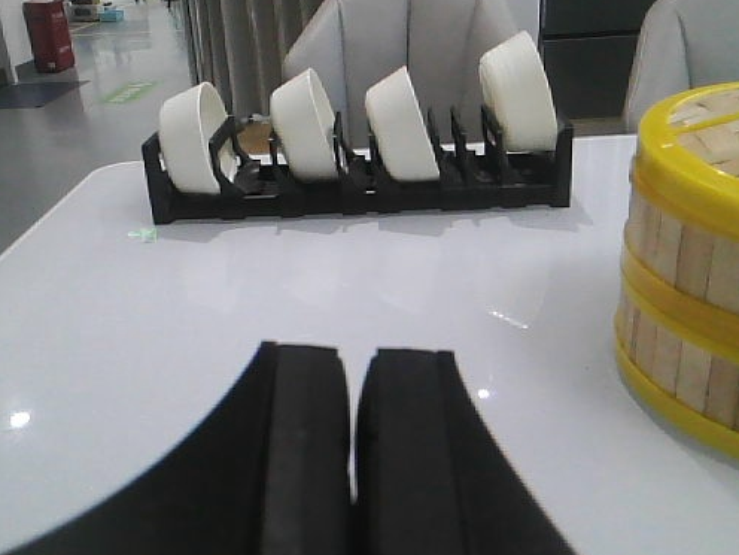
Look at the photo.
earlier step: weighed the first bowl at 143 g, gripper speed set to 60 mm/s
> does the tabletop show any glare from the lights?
yes, there are a few bright light reflections on the shiny white surface.
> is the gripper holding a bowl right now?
no, there's nothing between the gripper's fingers.
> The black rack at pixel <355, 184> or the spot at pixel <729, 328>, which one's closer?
spot at pixel <729, 328>
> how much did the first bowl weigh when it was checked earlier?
the first bowl weighed 143 g.
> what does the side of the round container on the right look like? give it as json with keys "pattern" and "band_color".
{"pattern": "vertical wood-like slats", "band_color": "yellow"}
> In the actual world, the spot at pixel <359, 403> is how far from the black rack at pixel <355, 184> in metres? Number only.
0.595
